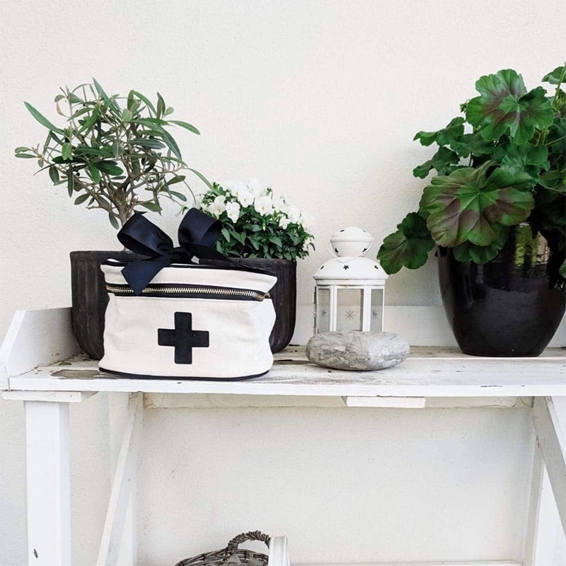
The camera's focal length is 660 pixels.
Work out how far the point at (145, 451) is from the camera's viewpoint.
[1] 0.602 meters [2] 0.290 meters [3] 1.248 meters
[3] 1.248 meters
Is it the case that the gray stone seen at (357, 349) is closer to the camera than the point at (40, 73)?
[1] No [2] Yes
[2] Yes
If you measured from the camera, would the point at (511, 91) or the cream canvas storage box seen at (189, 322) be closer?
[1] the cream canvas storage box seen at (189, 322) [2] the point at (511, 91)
[1] the cream canvas storage box seen at (189, 322)
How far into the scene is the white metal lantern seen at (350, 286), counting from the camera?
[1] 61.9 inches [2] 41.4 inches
[2] 41.4 inches
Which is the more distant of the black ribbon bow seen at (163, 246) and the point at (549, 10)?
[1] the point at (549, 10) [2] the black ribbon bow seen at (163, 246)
[1] the point at (549, 10)
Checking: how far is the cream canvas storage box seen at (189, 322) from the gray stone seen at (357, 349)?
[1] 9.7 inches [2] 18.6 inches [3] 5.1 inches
[1] 9.7 inches
